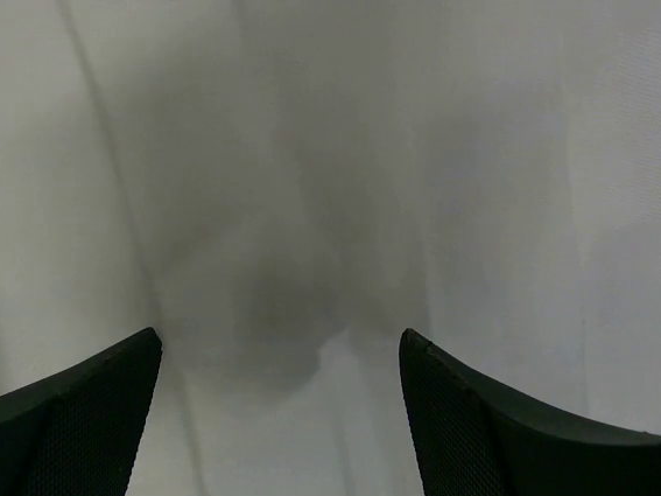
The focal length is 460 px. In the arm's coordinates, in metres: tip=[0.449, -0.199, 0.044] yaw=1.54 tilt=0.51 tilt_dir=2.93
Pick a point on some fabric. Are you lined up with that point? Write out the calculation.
Fabric: at (280, 183)
Where the gripper would land: (273, 308)
Error right in the image ≈ 0.004 m
Error up in the image ≈ 0.046 m
Image right, in the arm's axes = (cos(yaw), sin(yaw)) = (cos(1.54), sin(1.54)) = (0.031, 1.000)
Image up, in the arm's axes = (-sin(yaw), cos(yaw)) = (-1.000, 0.031)
Move = error right · image right + error up · image up = 0.004 · (0.031, 1.000) + 0.046 · (-1.000, 0.031) = (-0.046, 0.005) m
Target = tip + move = (0.449, -0.199) + (-0.046, 0.005) = (0.403, -0.194) m
Length of the move = √((-0.046)² + 0.005²) = 0.046 m
Lined up (within 0.02 m)? 0.046 ≥ 0.02, so no
